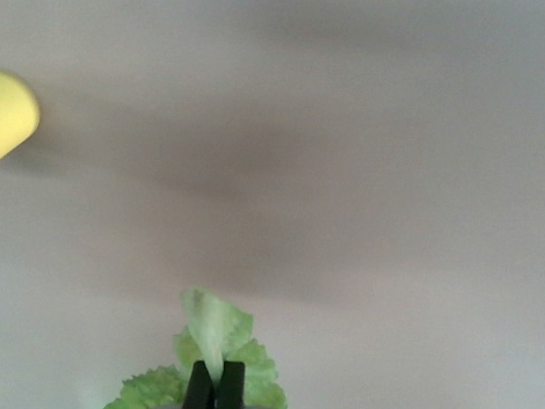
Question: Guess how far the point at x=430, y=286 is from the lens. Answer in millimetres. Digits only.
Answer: 454

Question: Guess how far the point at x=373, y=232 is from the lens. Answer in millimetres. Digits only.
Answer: 424

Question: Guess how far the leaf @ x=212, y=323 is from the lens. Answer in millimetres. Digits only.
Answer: 150

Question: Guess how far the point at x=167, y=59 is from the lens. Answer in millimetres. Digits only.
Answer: 351

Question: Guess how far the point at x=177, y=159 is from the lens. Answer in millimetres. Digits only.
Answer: 395

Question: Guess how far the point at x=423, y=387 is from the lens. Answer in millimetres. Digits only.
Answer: 536

